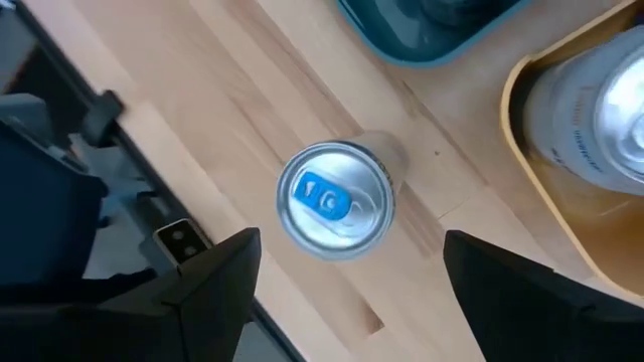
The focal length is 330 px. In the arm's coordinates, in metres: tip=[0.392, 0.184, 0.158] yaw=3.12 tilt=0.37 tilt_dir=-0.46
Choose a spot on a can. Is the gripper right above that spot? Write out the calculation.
Can: pixel (343, 175)
Going straight down, the gripper lands at: (371, 213)
Error right in the picture ≈ -0.011 m
Error up in the picture ≈ 0.016 m
Picture right, in the arm's axes = (cos(yaw), sin(yaw)) = (cos(3.12), sin(3.12)) = (-1.000, 0.022)
Picture up, in the arm's axes = (-sin(yaw), cos(yaw)) = (-0.022, -1.000)
Move = error right × picture right + error up × picture up = -0.011 × (-1.000, 0.022) + 0.016 × (-0.022, -1.000) = (0.011, -0.016) m
Target = tip + move = (0.392, 0.184) + (0.011, -0.016) = (0.403, 0.168) m
Length of the move = √(0.011² + (-0.016)²) = 0.019 m
Lined up (within 0.02 m)? 0.019 < 0.02, so yes
